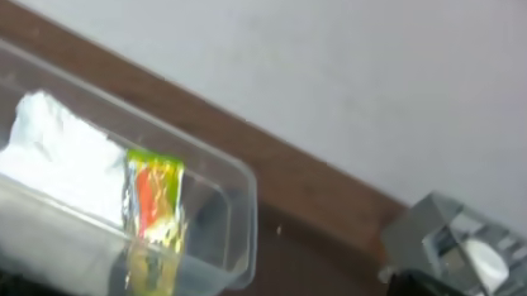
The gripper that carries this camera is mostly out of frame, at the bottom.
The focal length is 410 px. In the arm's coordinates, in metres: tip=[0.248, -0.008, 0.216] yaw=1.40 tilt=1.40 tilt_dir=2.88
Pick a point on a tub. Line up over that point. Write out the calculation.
Tub: pixel (218, 172)
Going straight down, the gripper lands: below the picture
Gap right in the picture ≈ 0.090 m
Gap up in the picture ≈ 0.233 m
Picture right, in the arm's axes = (cos(yaw), sin(yaw)) = (cos(1.40), sin(1.40)) = (0.170, 0.985)
Picture up, in the arm's axes = (-sin(yaw), cos(yaw)) = (-0.985, 0.170)
Move = gap right × picture right + gap up × picture up = 0.090 × (0.170, 0.985) + 0.233 × (-0.985, 0.170) = (-0.214, 0.128) m
New position = tip + move = (0.248, -0.008) + (-0.214, 0.128) = (0.034, 0.120) m
Length of the move = √((-0.214)² + 0.128²) = 0.249 m
Lined up before moving (within 0.02 m)? 0.249 ≥ 0.02, so no
